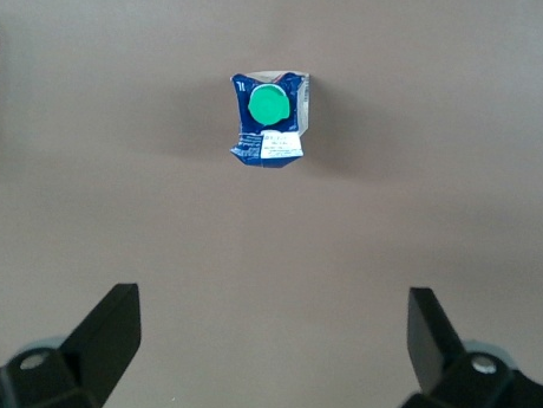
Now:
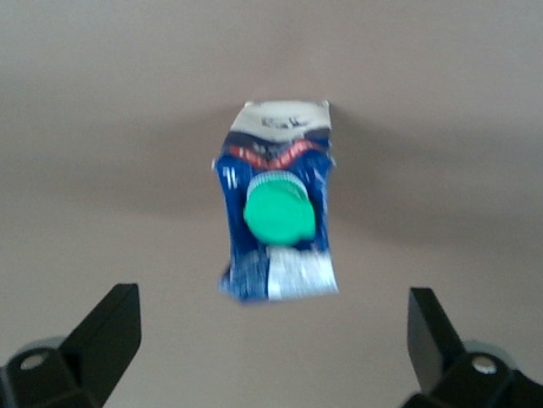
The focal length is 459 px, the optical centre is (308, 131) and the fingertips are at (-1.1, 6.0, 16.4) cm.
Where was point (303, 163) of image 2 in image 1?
[285, 79]
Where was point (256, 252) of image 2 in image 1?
[255, 133]
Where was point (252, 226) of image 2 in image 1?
[252, 113]
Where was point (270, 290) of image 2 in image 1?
[262, 156]
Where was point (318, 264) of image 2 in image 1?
[291, 138]
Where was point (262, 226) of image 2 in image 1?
[259, 112]
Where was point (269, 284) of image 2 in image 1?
[262, 152]
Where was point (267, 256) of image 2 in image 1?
[261, 135]
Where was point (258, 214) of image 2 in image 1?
[257, 105]
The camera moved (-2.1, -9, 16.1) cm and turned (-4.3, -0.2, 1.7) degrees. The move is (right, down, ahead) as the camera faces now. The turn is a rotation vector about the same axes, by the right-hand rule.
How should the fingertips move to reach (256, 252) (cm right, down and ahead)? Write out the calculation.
Match in image 1: (255, 133)
Lens distortion: small
Corrected for the turn = (255, 133) rotated by (4.3, 0.2, -1.7) degrees = (256, 100)
Shift in y = 100 − 252 = -152 px
Pixels from centre = 100 − 131 = -31 px
Depth = (focal length × move down − pixels from centre × move ahead) ÷ shift = (459 × (-9) − (-31) × 16.1) ÷ (-152) = (-4131 − (-499.1)) ÷ (-152) = -3631.9 ÷ (-152) = 23.9 cm
Right of the camera = (x − centre x) × depth ÷ focal length = (256 − 308) × 23.9 ÷ 459 = -2.7 cm
Down from the camera = (y − centre y) × depth ÷ focal length = (252 − 131) × 23.9 ÷ 459 = 6.3 cm
From the fingertips = (right, down, depth) − fingertips = (-2.7, 6.3, 23.9) − (-1.1, 6.0, 16.4) = (-1.6, 0.3, 7.5) cm
Would closing now pinch that exact spot? no
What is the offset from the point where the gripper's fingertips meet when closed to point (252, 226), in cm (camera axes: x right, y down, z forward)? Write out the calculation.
Match in image 1: (252, 113)
Lens distortion: small
Corrected for the turn = (252, 113) rotated by (4.3, 0.2, -1.7) degrees = (252, 80)
Shift in y = 80 − 226 = -146 px
Pixels from centre = 80 − 131 = -51 px
Depth = (focal length × move down − pixels from centre × move ahead) ÷ shift = (459 × (-9) − (-51) × 16.1) ÷ (-146) = (-4131 − (-821.1)) ÷ (-146) = -3309.9 ÷ (-146) = 22.7 cm
Right of the camera = (x − centre x) × depth ÷ focal length = (252 − 308) × 22.7 ÷ 459 = -2.8 cm
Down from the camera = (y − centre y) × depth ÷ focal length = (226 − 131) × 22.7 ÷ 459 = 4.7 cm
From the fingertips = (right, down, depth) − fingertips = (-2.8, 4.7, 22.7) − (-1.1, 6.0, 16.4) = (-1.7, -1.3, 6.3) cm
Would closing now pinch that exact spot? no
